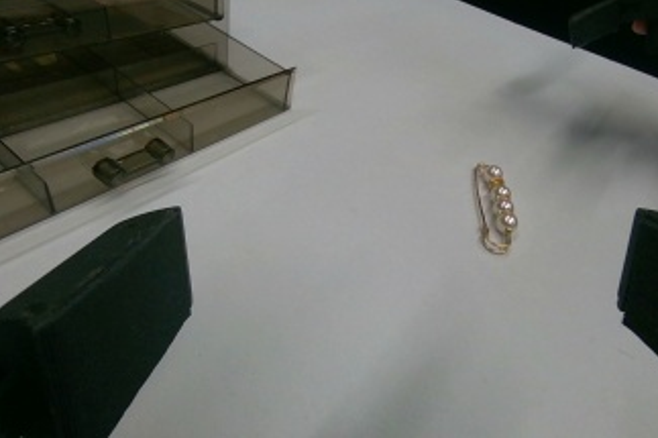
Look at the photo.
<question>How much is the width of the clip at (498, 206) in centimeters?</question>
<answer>1.8</answer>
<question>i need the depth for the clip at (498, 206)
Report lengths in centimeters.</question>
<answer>24.8</answer>
